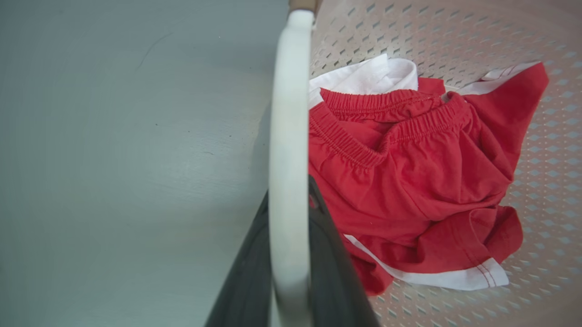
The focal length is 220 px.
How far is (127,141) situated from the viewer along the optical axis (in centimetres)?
21.3

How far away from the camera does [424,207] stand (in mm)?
181

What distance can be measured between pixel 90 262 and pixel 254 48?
0.273 metres

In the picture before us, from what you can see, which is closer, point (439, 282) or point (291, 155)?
point (291, 155)

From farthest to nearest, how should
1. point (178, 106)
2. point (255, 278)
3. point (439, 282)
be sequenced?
point (178, 106)
point (439, 282)
point (255, 278)

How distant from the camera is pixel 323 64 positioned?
0.186 metres

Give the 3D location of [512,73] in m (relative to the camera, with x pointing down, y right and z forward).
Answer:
(-0.094, 0.203, 0.192)

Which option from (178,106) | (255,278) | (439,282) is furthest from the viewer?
(178,106)

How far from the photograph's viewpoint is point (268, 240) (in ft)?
0.232

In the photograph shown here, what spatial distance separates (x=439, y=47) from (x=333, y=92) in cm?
9.4

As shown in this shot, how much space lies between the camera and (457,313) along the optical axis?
0.161 meters

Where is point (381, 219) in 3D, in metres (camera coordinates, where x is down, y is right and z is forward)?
(0.040, 0.079, 0.195)

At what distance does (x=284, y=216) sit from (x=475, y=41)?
211 millimetres

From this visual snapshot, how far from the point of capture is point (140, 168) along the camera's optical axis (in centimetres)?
21.4

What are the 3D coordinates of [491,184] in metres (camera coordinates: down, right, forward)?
(0.008, 0.166, 0.178)

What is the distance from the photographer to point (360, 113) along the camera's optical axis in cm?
19.0

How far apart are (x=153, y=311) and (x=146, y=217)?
97mm

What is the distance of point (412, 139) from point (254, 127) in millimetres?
147

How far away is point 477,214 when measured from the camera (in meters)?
0.185

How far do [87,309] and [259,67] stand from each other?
303mm

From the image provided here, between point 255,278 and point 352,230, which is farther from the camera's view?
point 352,230

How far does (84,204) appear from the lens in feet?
0.682

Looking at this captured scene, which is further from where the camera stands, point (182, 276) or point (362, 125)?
point (182, 276)
